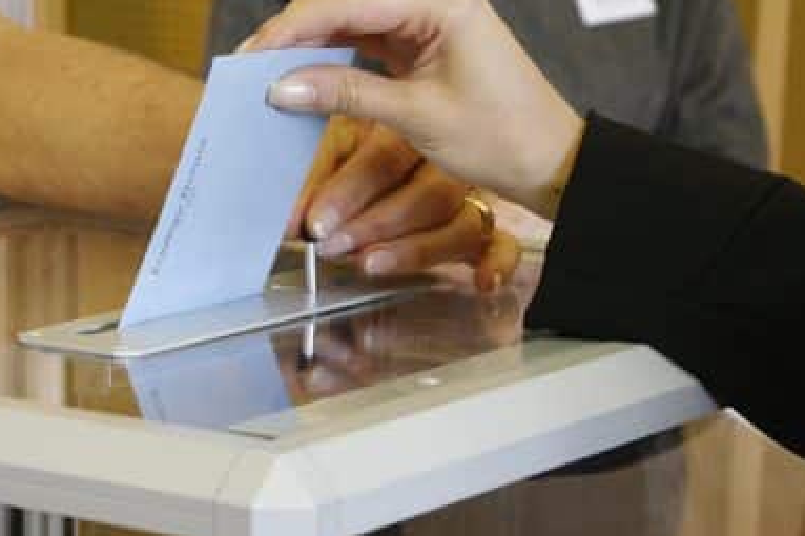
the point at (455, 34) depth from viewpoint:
1.67 m
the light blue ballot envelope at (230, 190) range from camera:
1.59 m
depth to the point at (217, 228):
1.60 m
